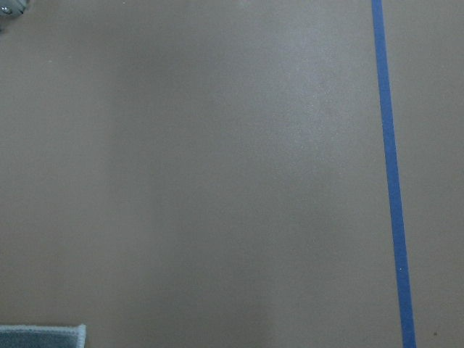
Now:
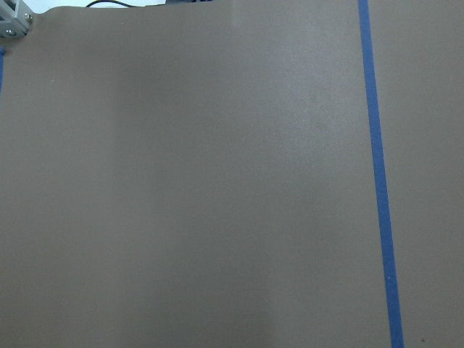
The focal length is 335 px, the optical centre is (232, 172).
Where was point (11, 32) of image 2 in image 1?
[6, 9]
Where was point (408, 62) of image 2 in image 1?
[422, 47]
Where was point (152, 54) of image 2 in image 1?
[155, 35]
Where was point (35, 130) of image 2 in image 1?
[31, 112]
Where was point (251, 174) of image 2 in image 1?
[257, 160]
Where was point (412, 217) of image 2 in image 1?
[424, 207]
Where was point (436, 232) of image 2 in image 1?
[449, 223]
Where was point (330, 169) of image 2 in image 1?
[340, 156]
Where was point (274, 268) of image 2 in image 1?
[280, 258]
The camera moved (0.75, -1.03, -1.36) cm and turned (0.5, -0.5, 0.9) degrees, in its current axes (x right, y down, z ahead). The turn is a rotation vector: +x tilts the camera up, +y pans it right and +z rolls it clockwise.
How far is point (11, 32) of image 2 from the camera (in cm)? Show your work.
Match in image 1: (6, 9)
Lens distortion: small
Corrected for the turn = (6, 9) rotated by (-0.5, 0.5, -0.9) degrees = (9, 17)
Disparity in y = 17 - 32 = -15 px
Pixels from centre = 17 - 172 = -155 px
Depth = (focal length * move down - pixels from centre * move ahead) / disparity = (335 * (-1.03) - (-155) * (-1.36)) / (-15) = (-345.05 - 210.8) / (-15) = -555.85 / (-15) = 37.1 cm
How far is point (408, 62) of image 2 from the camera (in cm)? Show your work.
Match in image 1: (422, 47)
Lens distortion: small
Corrected for the turn = (422, 47) rotated by (-0.5, 0.5, -0.9) degrees = (423, 47)
Disparity in x = 423 - 408 = 15 px
Pixels from centre = 423 - 232 = 191 px
Depth = (focal length * move right - pixels from centre * move ahead) / disparity = (335 * 0.75 - 191 * (-1.36)) / 15 = (251.25 - (-259.76)) / 15 = 511.01 / 15 = 34.1 cm
